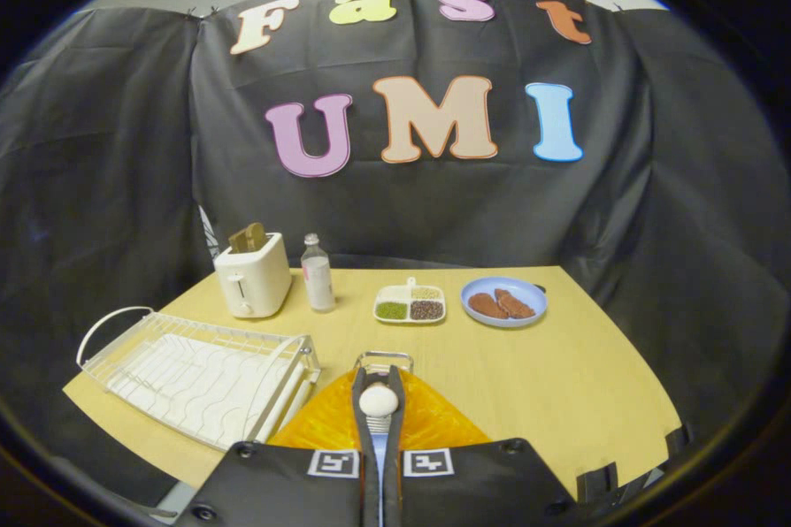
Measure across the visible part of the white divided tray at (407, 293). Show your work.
Physical span ≈ 15.7 cm
Opposite edges: (375, 300), (444, 300)
Span in the image = 444 - 375 = 69 px
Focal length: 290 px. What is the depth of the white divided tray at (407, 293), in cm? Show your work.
Depth = focal length * physical span / span in the image = 290 * 15.7 / 69 = 66.0 cm
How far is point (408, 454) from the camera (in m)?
0.064
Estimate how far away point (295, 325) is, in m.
0.599
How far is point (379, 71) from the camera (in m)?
0.710
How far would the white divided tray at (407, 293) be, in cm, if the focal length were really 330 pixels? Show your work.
Depth = focal length * physical span / span in the image = 330 * 15.7 / 69 = 75.1 cm
